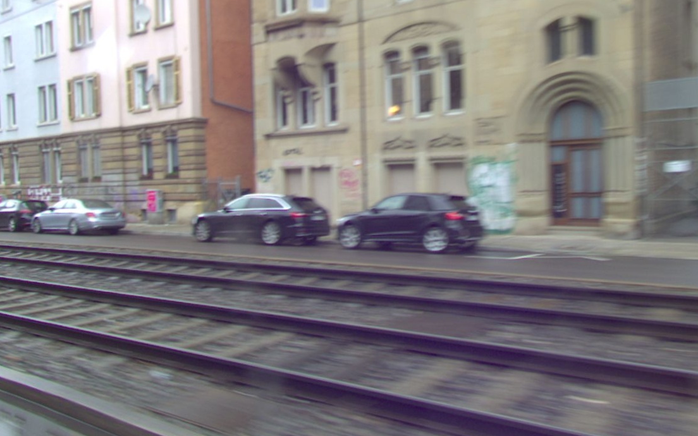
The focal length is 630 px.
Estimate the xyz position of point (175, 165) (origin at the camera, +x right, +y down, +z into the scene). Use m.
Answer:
(-7.73, -2.27, 27.94)

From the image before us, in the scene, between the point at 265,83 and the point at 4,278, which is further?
the point at 265,83

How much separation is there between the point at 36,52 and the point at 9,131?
215 inches

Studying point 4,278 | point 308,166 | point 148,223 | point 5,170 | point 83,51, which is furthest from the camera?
point 5,170

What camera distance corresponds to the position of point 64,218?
981 inches

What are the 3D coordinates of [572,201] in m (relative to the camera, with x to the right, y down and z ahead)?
(6.13, -0.46, 17.34)

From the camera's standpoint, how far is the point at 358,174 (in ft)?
68.8

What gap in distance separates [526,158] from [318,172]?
300 inches

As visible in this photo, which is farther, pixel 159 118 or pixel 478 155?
pixel 159 118

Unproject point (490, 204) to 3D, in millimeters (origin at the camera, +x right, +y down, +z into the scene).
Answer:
(4062, -394, 18153)

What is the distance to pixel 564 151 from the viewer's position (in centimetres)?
1738

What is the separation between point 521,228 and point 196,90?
15.0 m

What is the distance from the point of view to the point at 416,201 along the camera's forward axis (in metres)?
15.4

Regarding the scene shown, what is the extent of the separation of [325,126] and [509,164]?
6.75 meters

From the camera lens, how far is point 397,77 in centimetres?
2153

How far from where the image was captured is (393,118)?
65.4 ft

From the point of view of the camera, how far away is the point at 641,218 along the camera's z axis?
15772 mm

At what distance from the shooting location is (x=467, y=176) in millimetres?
18693

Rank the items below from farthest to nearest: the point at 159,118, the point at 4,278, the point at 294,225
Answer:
the point at 159,118
the point at 294,225
the point at 4,278

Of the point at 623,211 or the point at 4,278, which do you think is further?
the point at 623,211

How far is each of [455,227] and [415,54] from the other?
23.7ft

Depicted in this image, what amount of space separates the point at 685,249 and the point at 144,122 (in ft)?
73.5

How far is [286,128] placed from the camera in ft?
74.4
